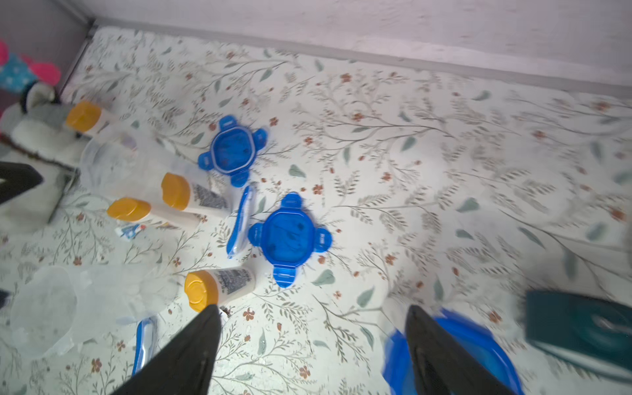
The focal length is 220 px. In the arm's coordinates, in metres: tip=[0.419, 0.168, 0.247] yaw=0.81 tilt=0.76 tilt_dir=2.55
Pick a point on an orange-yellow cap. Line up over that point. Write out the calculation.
Orange-yellow cap: at (200, 285)
Spot straight below the gripper: (340, 280)
Gap right in the image: about -0.137 m
Gap up in the image: about -0.001 m
Image right, in the arm's axes = (cos(yaw), sin(yaw)) = (cos(0.81), sin(0.81)) = (0.689, 0.724)
Image up, in the arm's axes = (-sin(yaw), cos(yaw)) = (-0.724, 0.689)
Move = gap right * image right + gap up * image up = -0.137 * (0.689, 0.724) + (-0.001) * (-0.724, 0.689) = (-0.094, -0.100) m
Goal = tip + move = (0.419, 0.168) + (-0.094, -0.100) = (0.325, 0.068) m
Length of the move = sqrt((-0.094)^2 + (-0.100)^2) = 0.137 m
Lined up before the move (within 0.02 m)? 0.137 >= 0.02, so no
